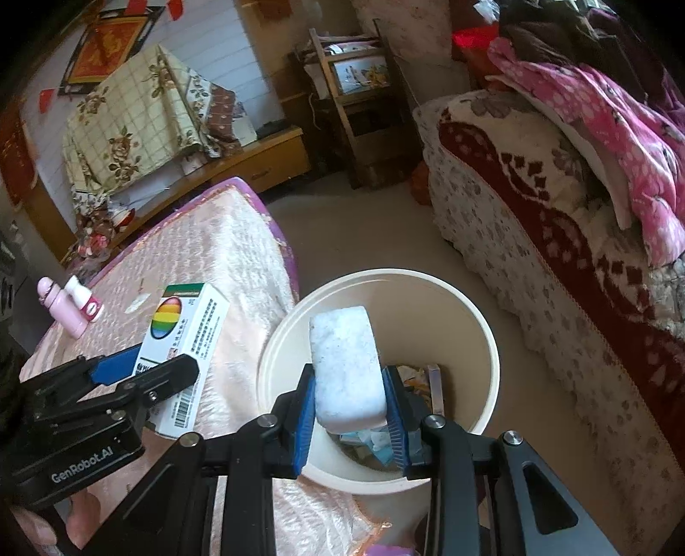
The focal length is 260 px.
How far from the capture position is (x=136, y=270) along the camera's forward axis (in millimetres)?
437

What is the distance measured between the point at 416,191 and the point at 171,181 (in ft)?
4.904

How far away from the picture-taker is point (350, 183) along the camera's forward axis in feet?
4.326

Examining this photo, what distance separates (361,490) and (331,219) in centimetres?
114.2

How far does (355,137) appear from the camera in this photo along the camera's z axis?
106.5 cm

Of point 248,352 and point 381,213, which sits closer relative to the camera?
point 248,352

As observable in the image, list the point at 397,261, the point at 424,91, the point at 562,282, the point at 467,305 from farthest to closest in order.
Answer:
the point at 424,91 → the point at 397,261 → the point at 562,282 → the point at 467,305

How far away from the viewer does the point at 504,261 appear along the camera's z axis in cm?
51.7

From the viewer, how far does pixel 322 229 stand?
1.148 meters

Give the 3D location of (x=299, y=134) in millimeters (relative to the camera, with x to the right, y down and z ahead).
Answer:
(-235, -865, 1151)

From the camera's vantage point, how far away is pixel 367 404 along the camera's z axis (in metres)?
0.098

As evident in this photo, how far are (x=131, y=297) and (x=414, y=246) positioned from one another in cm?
86.5

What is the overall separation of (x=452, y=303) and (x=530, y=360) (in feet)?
1.406

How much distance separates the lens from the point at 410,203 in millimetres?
1096

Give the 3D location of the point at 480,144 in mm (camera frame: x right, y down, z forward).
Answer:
(260, -302, 393)

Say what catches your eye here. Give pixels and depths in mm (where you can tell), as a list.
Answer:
- pink bottle [64, 308]
- white-pink bottle [86, 300]
- cream trash bin [484, 342]: 247 mm
- white foam block [347, 368]: 110 mm

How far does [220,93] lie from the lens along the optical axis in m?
0.994

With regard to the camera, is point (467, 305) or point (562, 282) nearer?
point (467, 305)
